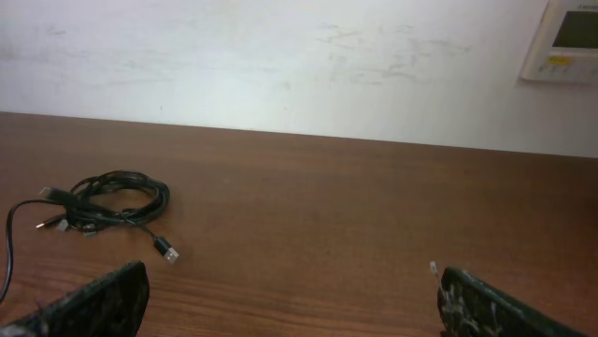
Q1. Which way is the small plug at (163, 246) from the gripper, left or right?
A1. Should be left.

Q2. What's the along-axis gap between the gripper tips and the small plug at (163, 246)? A rough figure will do.
A2. Estimated 19 centimetres.

